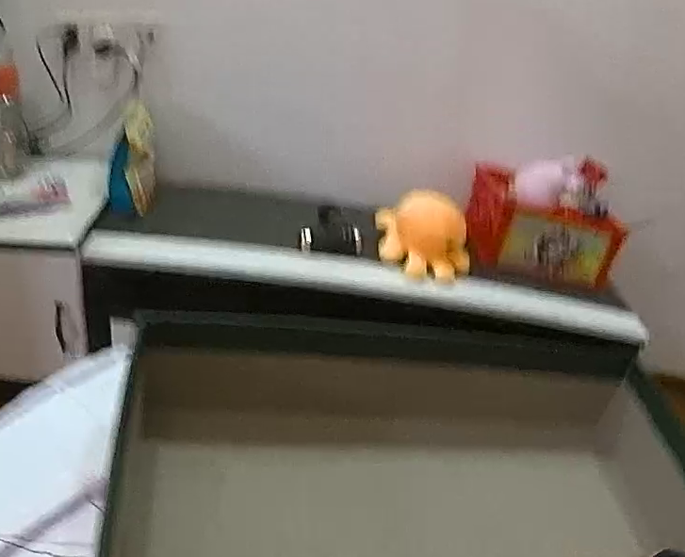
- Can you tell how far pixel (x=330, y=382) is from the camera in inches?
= 11.1
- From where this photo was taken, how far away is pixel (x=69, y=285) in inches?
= 39.3
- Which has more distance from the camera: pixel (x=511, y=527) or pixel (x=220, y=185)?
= pixel (x=220, y=185)
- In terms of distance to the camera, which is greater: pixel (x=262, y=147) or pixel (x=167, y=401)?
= pixel (x=262, y=147)
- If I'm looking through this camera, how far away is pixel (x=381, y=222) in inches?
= 47.1
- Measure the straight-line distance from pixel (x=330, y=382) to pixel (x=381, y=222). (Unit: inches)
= 36.7
